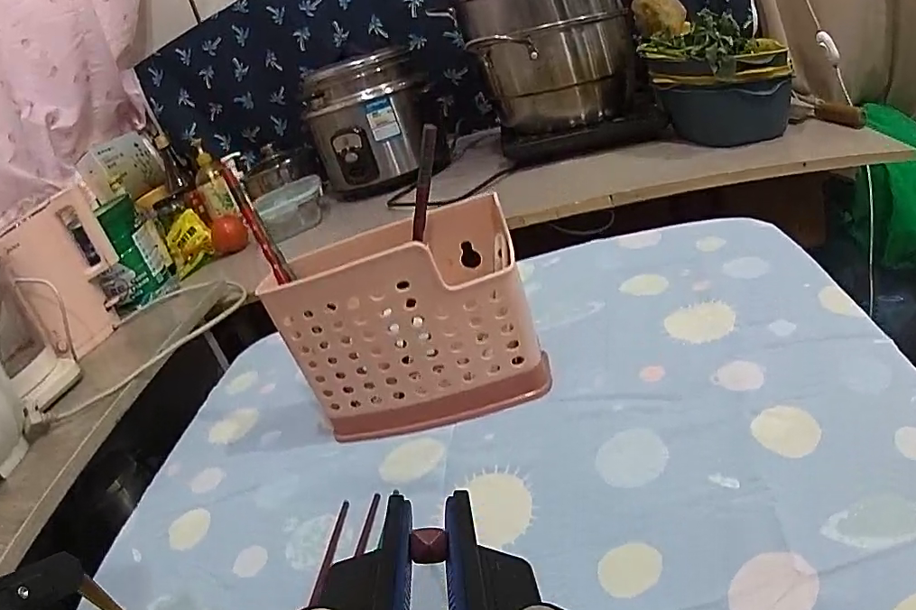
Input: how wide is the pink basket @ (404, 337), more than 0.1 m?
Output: yes
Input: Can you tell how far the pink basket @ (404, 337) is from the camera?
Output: 39.7 cm
